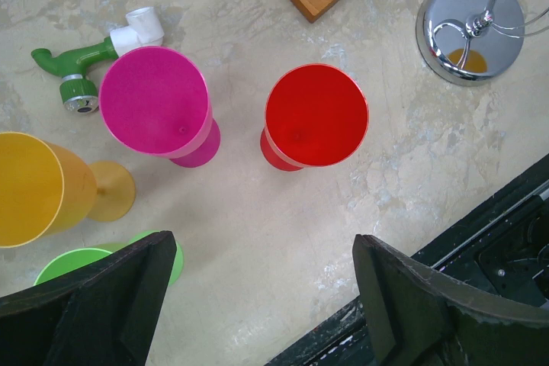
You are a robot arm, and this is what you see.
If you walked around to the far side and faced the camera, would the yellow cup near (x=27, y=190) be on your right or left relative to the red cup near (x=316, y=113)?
Right
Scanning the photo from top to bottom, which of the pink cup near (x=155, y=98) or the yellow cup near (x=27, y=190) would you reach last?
The yellow cup
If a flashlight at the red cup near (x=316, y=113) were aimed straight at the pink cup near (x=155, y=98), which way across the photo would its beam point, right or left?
Left
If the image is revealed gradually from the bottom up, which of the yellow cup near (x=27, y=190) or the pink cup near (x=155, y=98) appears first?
The yellow cup
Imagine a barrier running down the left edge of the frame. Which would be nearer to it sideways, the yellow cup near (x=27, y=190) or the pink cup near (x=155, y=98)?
The yellow cup
